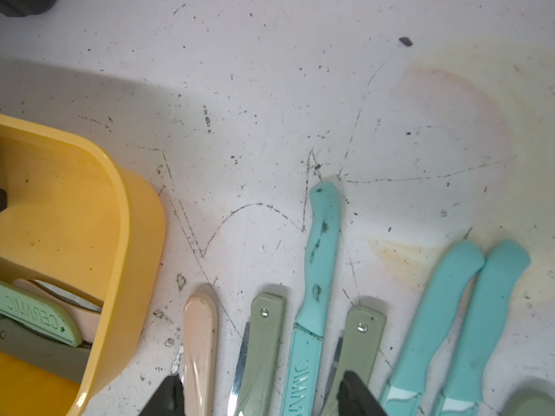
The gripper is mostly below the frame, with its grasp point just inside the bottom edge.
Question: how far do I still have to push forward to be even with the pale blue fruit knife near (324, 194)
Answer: The gripper's remaining advance to be level with the pale blue fruit knife near (324, 194) is 12.2 centimetres.

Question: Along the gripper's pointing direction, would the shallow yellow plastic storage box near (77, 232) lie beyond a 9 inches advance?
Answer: no

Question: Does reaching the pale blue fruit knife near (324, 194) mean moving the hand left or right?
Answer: With the gripper as reference, the pale blue fruit knife near (324, 194) sits to the right.

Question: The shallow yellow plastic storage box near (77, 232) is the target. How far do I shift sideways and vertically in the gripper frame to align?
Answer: To line the gripper up with the shallow yellow plastic storage box near (77, 232) in its own frame, it should move 13.7 centimetres to the left and 3.8 centimetres down.

